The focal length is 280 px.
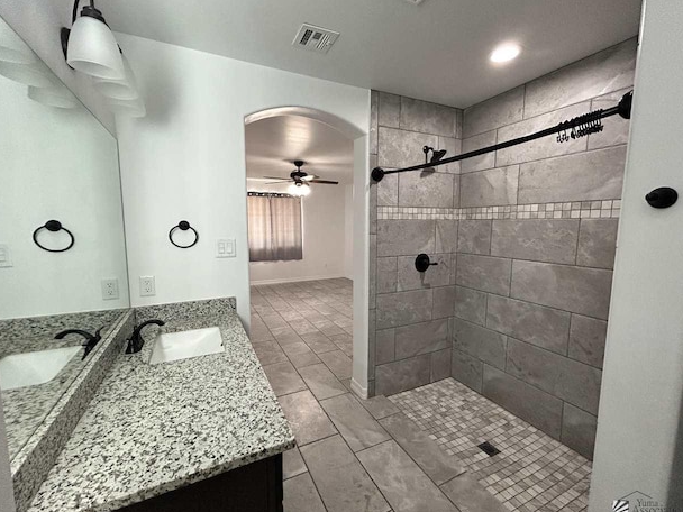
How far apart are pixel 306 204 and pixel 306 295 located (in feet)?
7.88

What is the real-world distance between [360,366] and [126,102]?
2239 millimetres

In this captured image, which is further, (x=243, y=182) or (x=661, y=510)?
(x=243, y=182)

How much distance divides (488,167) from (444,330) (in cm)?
141

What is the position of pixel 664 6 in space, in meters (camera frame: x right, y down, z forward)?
(0.72, -0.56, 0.65)

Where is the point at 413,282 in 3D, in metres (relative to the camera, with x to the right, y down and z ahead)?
(0.60, 0.22, 2.35)

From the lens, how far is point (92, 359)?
102 centimetres

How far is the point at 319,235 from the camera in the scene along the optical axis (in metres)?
7.12

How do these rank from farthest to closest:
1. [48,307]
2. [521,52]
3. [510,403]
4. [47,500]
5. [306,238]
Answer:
[306,238] > [510,403] > [521,52] > [48,307] > [47,500]

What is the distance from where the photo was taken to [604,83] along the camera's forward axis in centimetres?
160

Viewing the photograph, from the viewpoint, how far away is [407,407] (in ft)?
7.40

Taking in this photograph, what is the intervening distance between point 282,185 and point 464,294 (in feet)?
16.3

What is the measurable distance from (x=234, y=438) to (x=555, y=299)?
202 centimetres

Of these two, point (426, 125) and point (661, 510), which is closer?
point (661, 510)

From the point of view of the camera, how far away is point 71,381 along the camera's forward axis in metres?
0.89

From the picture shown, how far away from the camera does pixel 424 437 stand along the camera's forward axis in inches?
73.1

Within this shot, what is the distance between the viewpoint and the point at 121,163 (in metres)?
1.49

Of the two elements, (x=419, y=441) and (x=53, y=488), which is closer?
(x=53, y=488)

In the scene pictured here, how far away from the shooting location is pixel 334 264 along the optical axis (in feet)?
24.4

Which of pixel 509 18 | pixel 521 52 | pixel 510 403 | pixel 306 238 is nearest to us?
pixel 509 18

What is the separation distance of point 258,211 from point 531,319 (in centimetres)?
551

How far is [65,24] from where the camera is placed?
1131mm

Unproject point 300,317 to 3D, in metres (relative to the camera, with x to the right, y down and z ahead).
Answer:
(-0.62, 0.93, 4.25)
